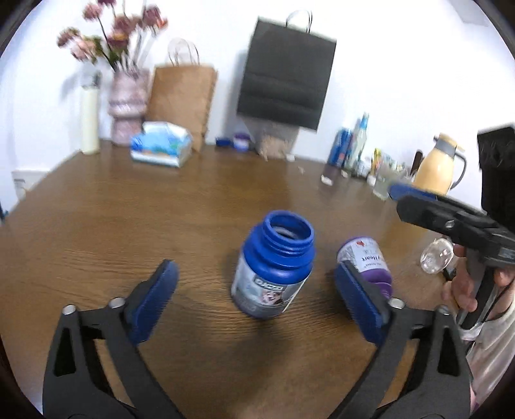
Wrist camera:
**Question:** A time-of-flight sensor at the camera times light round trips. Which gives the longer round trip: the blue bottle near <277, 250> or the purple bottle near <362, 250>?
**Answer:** the purple bottle

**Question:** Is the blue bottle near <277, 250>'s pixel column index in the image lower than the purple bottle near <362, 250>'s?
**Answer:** yes

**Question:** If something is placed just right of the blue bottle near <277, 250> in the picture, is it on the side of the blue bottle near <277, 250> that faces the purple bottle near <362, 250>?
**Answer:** yes

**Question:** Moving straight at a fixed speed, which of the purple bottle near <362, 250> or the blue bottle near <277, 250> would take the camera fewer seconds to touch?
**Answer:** the blue bottle

